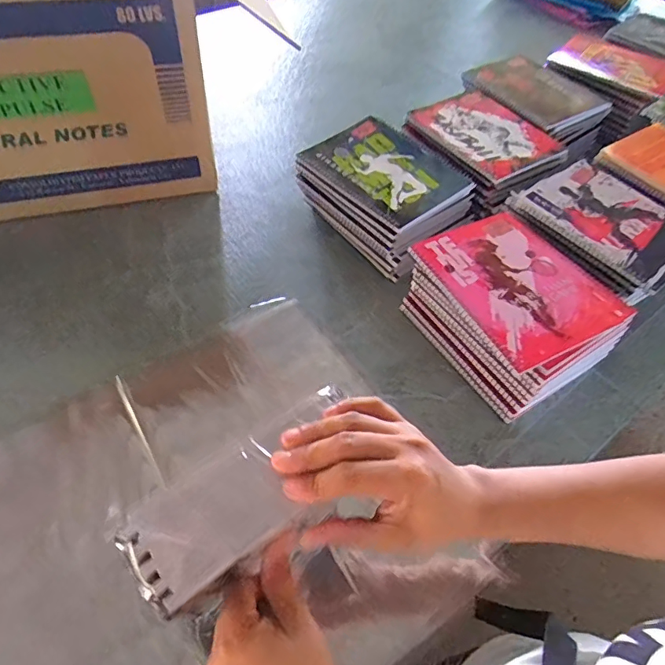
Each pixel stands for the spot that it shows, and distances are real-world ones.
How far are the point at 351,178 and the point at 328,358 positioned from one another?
246 millimetres

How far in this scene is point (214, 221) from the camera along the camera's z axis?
739mm

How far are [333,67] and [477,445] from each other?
87.6cm

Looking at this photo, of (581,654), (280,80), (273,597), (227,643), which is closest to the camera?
(227,643)

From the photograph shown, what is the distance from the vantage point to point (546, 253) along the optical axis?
1.909ft

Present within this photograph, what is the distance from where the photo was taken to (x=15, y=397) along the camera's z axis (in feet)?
1.787

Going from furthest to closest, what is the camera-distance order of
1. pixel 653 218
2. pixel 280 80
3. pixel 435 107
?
pixel 280 80 > pixel 435 107 > pixel 653 218

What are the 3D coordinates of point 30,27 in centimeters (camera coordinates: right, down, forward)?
(-33.9, -34.2, 55.3)

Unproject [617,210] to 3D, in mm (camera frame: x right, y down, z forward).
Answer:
(372, -160, 643)

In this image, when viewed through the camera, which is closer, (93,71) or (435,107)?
(93,71)

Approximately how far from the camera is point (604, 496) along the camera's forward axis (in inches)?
13.04

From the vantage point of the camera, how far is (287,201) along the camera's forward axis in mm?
756

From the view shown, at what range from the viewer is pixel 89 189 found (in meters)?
0.713

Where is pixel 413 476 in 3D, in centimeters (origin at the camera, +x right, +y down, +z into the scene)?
(4.5, 8.0, 27.2)

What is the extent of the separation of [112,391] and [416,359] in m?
0.355

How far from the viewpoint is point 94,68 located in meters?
0.596

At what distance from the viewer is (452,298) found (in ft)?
1.744

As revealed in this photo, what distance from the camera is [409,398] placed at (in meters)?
0.563

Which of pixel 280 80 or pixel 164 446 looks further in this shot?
pixel 280 80

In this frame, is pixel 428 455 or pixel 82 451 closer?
pixel 428 455

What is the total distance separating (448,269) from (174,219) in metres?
0.417

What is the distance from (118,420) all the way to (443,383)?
1.220 ft

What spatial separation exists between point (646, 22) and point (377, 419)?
1.320 metres
